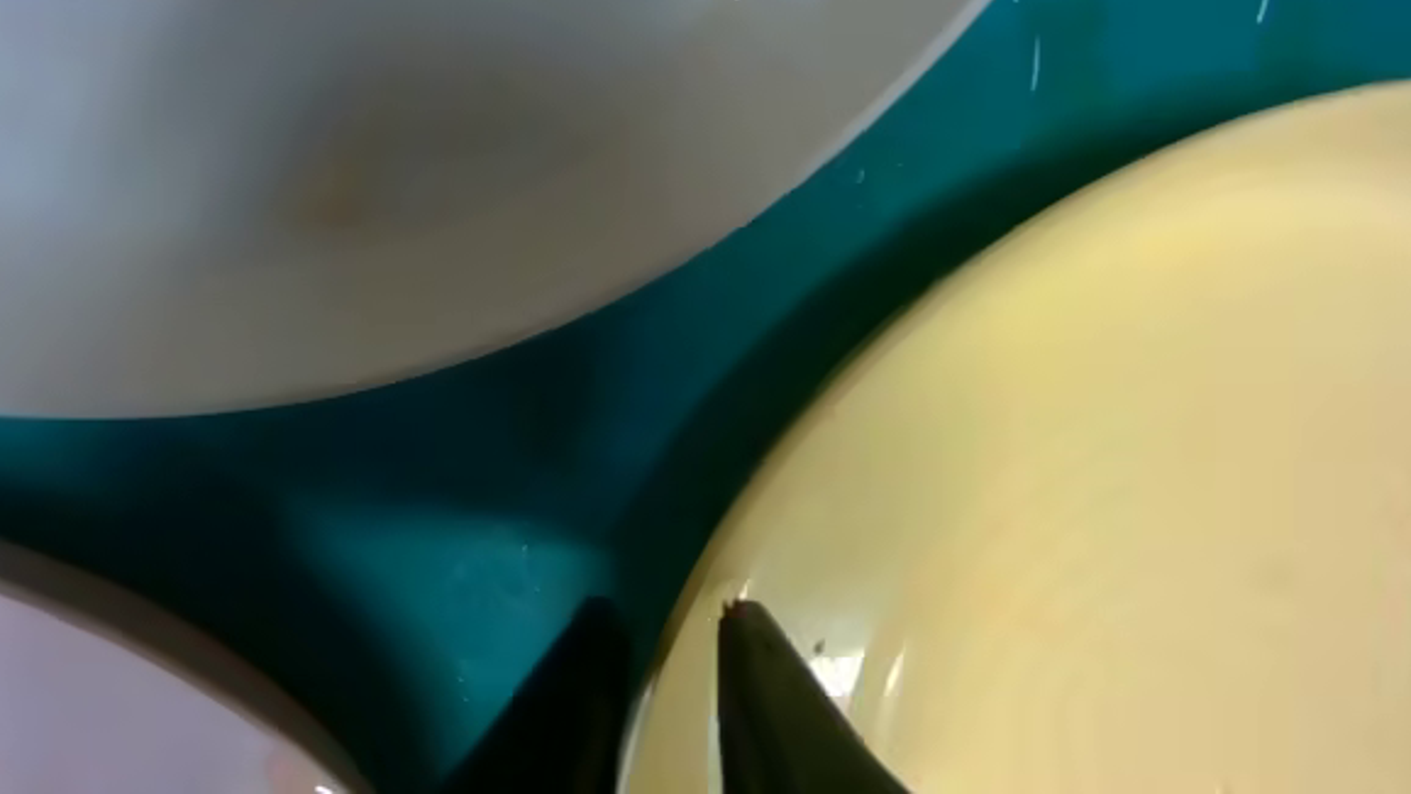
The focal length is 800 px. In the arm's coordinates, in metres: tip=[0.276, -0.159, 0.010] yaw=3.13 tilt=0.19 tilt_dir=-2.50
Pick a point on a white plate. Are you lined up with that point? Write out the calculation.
White plate: pixel (303, 145)
Going straight down, the gripper lands at: (653, 579)
Gap right in the picture ≈ -0.037 m
Gap up in the picture ≈ 0.057 m
Picture right, in the arm's axes = (cos(yaw), sin(yaw)) = (cos(3.13), sin(3.13)) = (-1.000, 0.012)
Picture up, in the arm's axes = (-sin(yaw), cos(yaw)) = (-0.012, -1.000)
Move = gap right × picture right + gap up × picture up = -0.037 × (-1.000, 0.012) + 0.057 × (-0.012, -1.000) = (0.036, -0.057) m
Goal = tip + move = (0.276, -0.159) + (0.036, -0.057) = (0.312, -0.216) m
Length of the move = √(0.036² + (-0.057)²) = 0.067 m
Lined up (within 0.02 m)? 0.067 ≥ 0.02, so no
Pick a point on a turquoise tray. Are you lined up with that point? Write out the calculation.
Turquoise tray: pixel (384, 528)
Going straight down, the gripper lands at: (653, 579)
Gap right in the picture ≈ -0.035 m
Gap up in the picture ≈ 0.009 m
Picture right, in the arm's axes = (cos(yaw), sin(yaw)) = (cos(3.13), sin(3.13)) = (-1.000, 0.012)
Picture up, in the arm's axes = (-sin(yaw), cos(yaw)) = (-0.012, -1.000)
Move = gap right × picture right + gap up × picture up = -0.035 × (-1.000, 0.012) + 0.009 × (-0.012, -1.000) = (0.035, -0.009) m
Goal = tip + move = (0.276, -0.159) + (0.035, -0.009) = (0.311, -0.168) m
Length of the move = √(0.035² + (-0.009)²) = 0.036 m
Lined up (within 0.02 m)? 0.036 ≥ 0.02, so no
